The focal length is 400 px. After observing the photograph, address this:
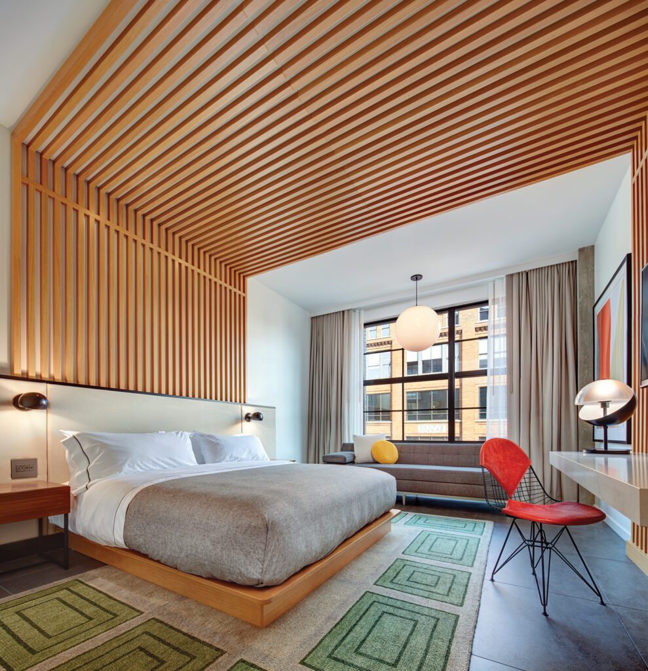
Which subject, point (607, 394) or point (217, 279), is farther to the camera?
point (217, 279)

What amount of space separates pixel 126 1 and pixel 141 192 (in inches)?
70.3

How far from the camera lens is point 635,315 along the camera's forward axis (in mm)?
2703

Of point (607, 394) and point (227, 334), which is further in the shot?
point (227, 334)

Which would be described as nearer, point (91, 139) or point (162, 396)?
point (91, 139)

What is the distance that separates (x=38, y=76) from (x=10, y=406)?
2.18m

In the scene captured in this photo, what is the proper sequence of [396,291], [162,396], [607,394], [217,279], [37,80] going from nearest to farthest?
[607,394] < [37,80] < [162,396] < [217,279] < [396,291]

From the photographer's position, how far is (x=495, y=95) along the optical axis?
8.02ft

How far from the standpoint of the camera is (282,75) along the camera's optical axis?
2385 millimetres

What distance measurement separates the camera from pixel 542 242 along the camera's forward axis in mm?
4461

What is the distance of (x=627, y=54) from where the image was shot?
2168mm

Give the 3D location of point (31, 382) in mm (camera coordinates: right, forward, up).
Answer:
(-2077, 2855, -332)

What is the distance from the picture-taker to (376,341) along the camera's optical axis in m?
6.71

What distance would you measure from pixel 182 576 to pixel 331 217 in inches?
124

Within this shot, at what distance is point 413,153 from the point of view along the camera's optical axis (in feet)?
9.76

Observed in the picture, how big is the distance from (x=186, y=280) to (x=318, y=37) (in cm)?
291

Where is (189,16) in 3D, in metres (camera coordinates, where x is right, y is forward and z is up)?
(-0.69, 2.07, 1.64)

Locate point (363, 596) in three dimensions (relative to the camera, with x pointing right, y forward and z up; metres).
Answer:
(0.21, 2.16, -1.40)

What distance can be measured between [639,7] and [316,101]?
1.68m

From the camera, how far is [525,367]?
4906mm

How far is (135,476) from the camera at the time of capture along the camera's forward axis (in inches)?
105

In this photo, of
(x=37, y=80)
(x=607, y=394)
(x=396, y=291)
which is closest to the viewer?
(x=607, y=394)

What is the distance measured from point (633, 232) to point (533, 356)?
2.30 metres
